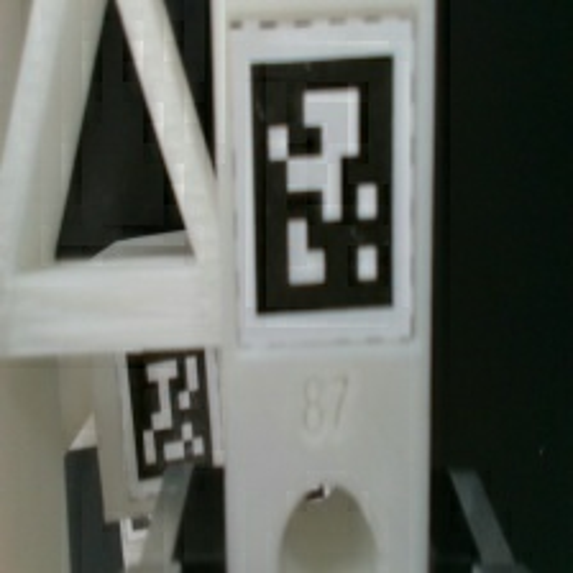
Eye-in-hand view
### Do you think the spot at (274, 121) or the spot at (98, 90) is closer to the camera?
the spot at (274, 121)

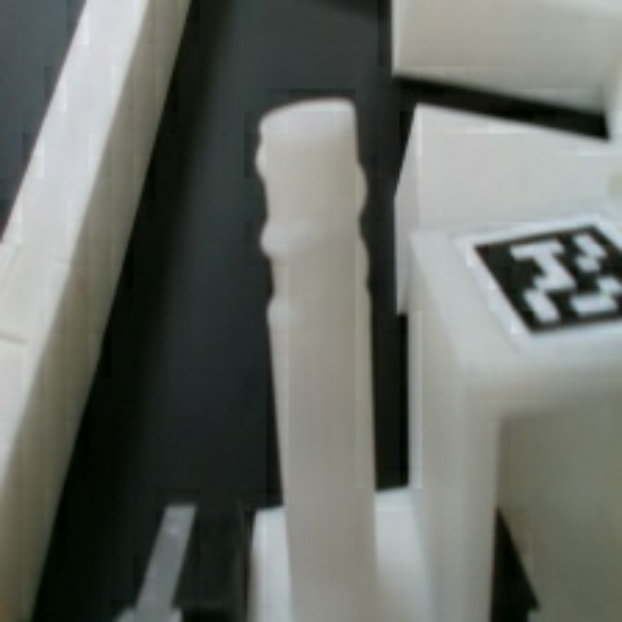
### Do you think the spot at (229, 179) or the spot at (201, 384) is closer to the camera?
the spot at (201, 384)

